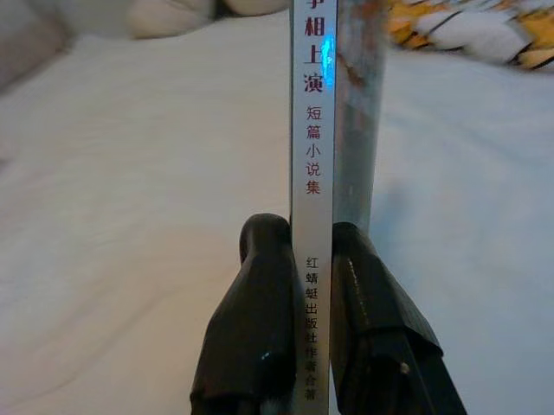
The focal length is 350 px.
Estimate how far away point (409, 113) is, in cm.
41.9
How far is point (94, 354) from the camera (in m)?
0.258
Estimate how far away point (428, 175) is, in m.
0.330
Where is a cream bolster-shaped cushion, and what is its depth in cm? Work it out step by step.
Location: (152, 17)
Edges: (127, 19), (211, 19)
Apparent size = 211 - 127 = 84 px
Real size: about 22.1 cm
Distance = focal length * real size / apparent size = 350 * 22.1 / 84 = 92.1 cm
